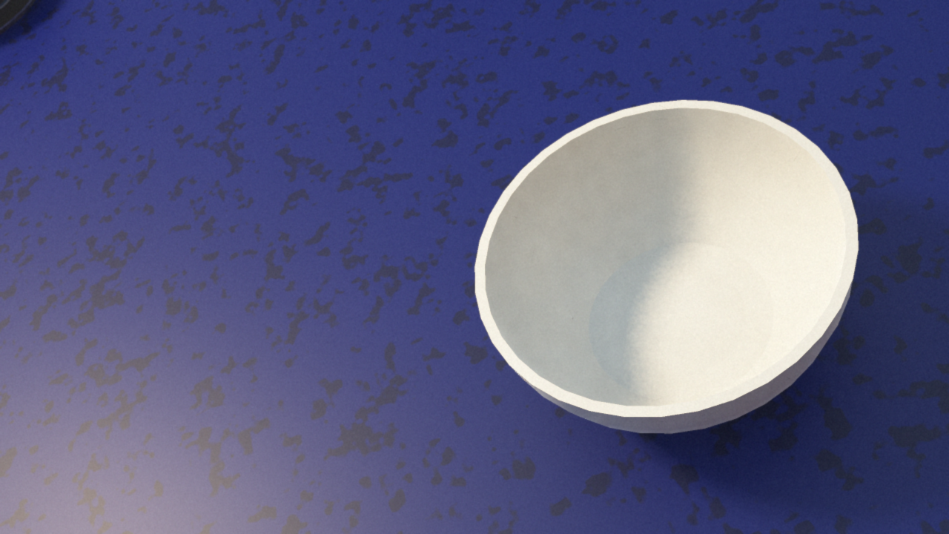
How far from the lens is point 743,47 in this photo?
382mm

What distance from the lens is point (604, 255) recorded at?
339 mm

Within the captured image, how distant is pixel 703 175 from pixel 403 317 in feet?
0.362

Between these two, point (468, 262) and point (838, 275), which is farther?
point (468, 262)

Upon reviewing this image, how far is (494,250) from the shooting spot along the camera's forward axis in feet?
1.028

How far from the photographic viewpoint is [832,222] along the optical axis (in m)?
0.292

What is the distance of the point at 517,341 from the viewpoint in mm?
306

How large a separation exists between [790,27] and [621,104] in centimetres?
6.6

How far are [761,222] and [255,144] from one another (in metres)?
0.213

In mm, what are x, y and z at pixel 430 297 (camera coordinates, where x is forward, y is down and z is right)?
(363, 10, -15)

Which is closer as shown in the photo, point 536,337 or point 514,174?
point 536,337

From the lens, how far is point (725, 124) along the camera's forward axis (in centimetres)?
31.4

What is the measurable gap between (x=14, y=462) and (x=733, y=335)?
0.835ft

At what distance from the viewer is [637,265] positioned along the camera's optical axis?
33.8 centimetres

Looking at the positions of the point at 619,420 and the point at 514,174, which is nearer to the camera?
the point at 619,420

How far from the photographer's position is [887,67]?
0.357 m

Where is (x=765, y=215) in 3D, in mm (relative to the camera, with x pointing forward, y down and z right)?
(320, -15, 88)

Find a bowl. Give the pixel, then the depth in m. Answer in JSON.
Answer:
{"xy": [668, 265], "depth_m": 0.335}
